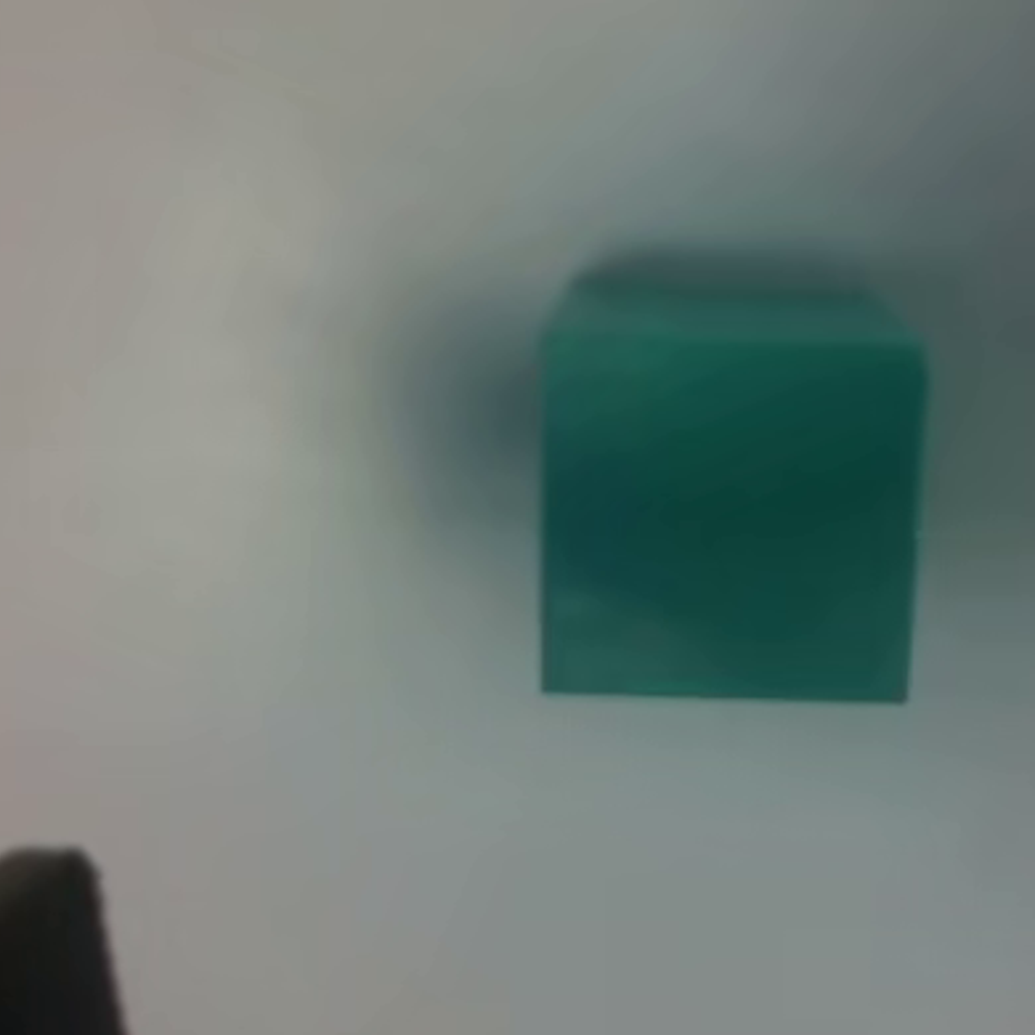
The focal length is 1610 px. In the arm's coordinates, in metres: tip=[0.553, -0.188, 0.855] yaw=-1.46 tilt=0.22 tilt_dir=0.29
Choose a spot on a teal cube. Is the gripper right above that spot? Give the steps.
Teal cube: pixel (731, 500)
Spot straight below the gripper: (712, 674)
Offset right in the picture: about 0.002 m
Offset up in the picture: about 0.020 m
Picture right, in the arm's axes = (cos(yaw), sin(yaw)) = (cos(-1.46), sin(-1.46)) = (0.111, -0.994)
Picture up, in the arm's axes = (-sin(yaw), cos(yaw)) = (0.994, 0.111)
Move = offset right * picture right + offset up * picture up = 0.002 * (0.111, -0.994) + 0.020 * (0.994, 0.111) = (0.020, 0.000) m
Target = tip + move = (0.553, -0.188) + (0.020, 0.000) = (0.573, -0.188) m
Length of the move = sqrt(0.020^2 + 0.000^2) = 0.02000 m
Lined up (within 0.02 m)? 0.02000 >= 0.02, so no
